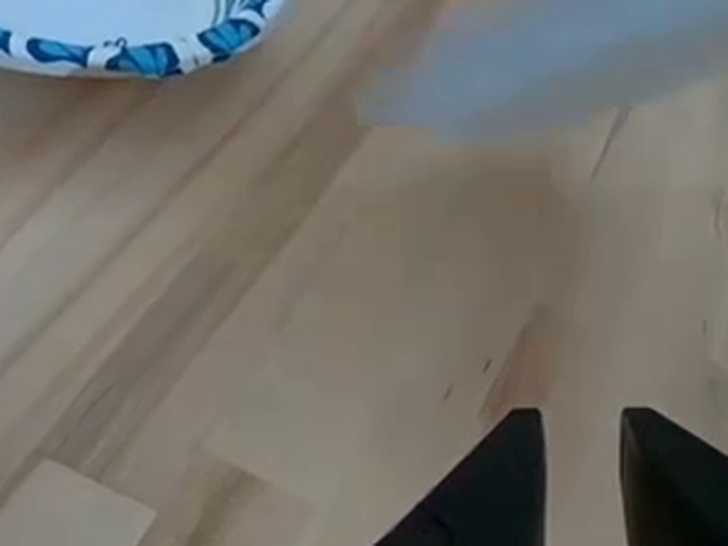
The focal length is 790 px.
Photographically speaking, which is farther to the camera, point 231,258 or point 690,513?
point 231,258

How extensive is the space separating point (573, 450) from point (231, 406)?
14.3 cm

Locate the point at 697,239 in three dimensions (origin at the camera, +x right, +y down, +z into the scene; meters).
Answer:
(0.189, -0.020, 0.423)

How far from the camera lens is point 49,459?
28.4 cm

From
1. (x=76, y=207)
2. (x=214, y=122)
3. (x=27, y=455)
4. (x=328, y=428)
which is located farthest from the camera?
(x=214, y=122)

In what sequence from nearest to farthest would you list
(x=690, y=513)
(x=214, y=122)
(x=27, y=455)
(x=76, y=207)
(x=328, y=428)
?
(x=690, y=513) → (x=27, y=455) → (x=328, y=428) → (x=76, y=207) → (x=214, y=122)

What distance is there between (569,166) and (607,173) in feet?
0.08

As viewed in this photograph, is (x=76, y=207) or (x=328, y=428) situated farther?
(x=76, y=207)

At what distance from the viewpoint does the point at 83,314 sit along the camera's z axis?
31.7 centimetres

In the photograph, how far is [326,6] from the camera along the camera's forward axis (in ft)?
1.47

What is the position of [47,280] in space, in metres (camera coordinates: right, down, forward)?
(-0.115, 0.004, 0.321)

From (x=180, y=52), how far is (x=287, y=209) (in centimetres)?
7.6

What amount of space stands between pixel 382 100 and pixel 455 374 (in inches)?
6.26

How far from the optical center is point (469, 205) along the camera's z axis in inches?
15.51

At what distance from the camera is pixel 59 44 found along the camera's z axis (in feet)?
1.08

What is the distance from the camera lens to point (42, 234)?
0.33 meters

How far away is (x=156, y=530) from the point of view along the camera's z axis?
27.8 centimetres

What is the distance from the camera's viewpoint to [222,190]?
0.36 meters

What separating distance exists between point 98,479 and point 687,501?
0.812 feet

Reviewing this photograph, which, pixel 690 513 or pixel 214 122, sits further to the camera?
pixel 214 122

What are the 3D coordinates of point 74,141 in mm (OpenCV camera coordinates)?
(-118, -54, 359)

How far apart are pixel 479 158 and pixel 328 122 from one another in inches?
3.10

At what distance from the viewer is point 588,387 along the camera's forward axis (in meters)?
0.35
